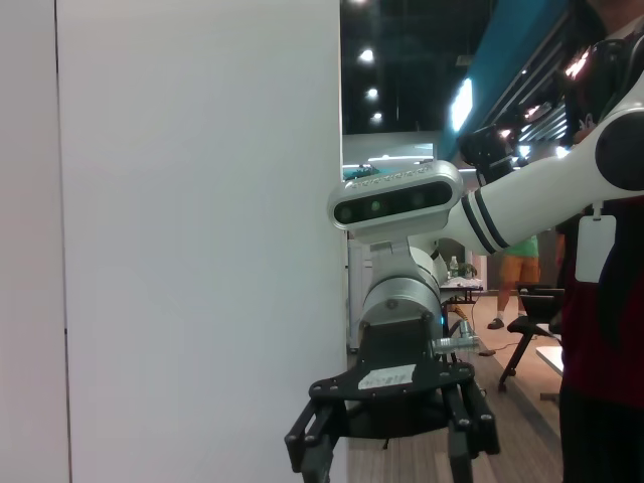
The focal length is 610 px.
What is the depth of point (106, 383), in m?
0.855
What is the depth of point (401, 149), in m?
6.725
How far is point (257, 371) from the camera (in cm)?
81.0
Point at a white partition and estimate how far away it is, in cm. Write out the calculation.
Pixel: (201, 243)
Endpoints: (65, 244), (343, 236)
Size in the image = √((343 - 65)² + (244 - 236)²) = 278 px
True size ≈ 38.4 cm
Distance = focal length · true size / size in the image = 610 · 38.4 / 278 = 84.3 cm
